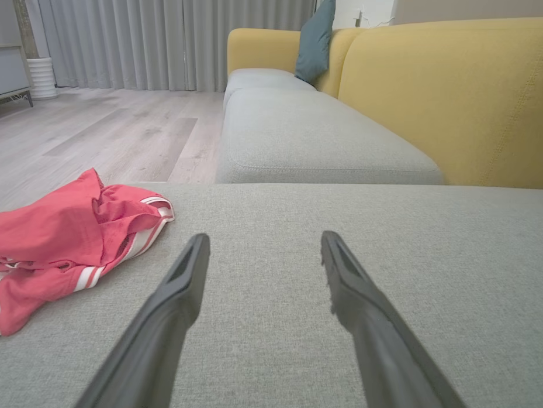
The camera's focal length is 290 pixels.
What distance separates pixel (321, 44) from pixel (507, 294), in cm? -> roughly 181.4 cm
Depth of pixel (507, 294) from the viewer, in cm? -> roughly 27.3 cm
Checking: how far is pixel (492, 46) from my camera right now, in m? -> roughly 0.660 m
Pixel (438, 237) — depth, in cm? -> roughly 35.0 cm
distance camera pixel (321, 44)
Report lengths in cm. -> roughly 175.0 cm
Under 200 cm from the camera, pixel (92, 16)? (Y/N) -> N
